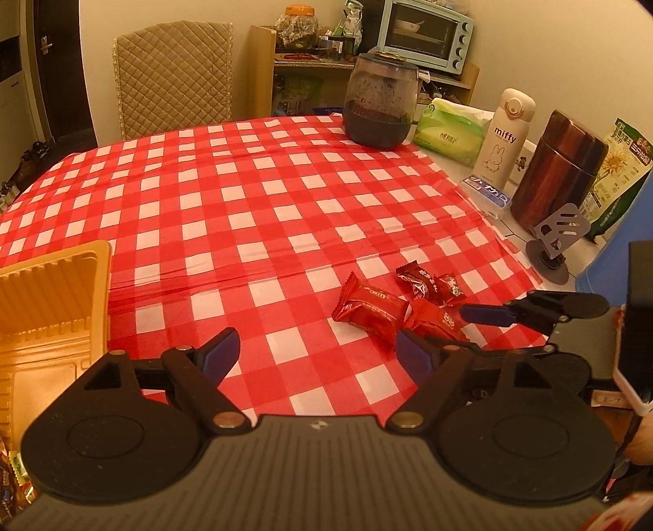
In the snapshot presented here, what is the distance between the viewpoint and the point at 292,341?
0.24 meters

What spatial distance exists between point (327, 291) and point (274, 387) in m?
0.10

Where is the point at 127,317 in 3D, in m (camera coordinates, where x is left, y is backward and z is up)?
(0.172, -0.233, -0.054)

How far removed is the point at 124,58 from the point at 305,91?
0.81 metres

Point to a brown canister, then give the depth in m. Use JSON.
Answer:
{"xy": [557, 167], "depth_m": 0.331}

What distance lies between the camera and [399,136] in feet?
1.62

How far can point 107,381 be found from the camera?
0.07 metres

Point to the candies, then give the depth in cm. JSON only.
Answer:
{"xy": [369, 312], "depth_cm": 24.3}

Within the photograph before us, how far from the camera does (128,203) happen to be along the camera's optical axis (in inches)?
13.35

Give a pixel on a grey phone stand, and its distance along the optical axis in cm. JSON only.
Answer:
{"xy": [555, 241], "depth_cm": 31.8}

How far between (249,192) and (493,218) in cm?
36.2

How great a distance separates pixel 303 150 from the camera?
1.507ft

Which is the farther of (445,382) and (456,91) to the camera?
(456,91)

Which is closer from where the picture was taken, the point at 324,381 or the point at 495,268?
the point at 324,381

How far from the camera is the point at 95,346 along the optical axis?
0.15 meters

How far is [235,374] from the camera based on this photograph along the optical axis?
0.22 metres

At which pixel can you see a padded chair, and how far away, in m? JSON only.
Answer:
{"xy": [171, 77], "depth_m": 0.838}

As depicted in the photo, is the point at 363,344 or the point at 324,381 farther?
the point at 363,344

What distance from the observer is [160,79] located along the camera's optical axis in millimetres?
823

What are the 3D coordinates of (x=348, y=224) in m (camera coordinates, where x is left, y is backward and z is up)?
(-0.036, -0.352, 0.039)

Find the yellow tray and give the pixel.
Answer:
[49,310]

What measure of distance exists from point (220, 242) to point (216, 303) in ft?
0.26
